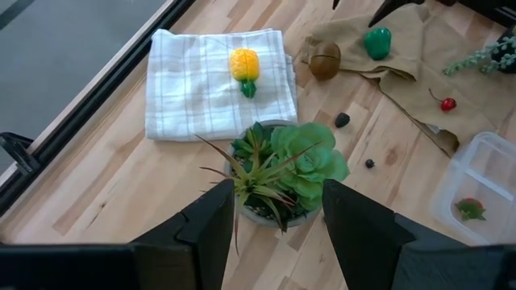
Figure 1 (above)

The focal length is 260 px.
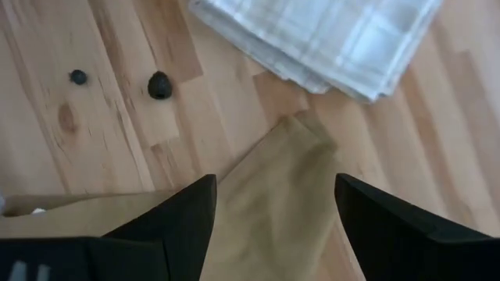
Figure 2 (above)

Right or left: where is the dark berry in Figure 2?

left

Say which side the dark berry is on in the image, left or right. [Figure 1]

right

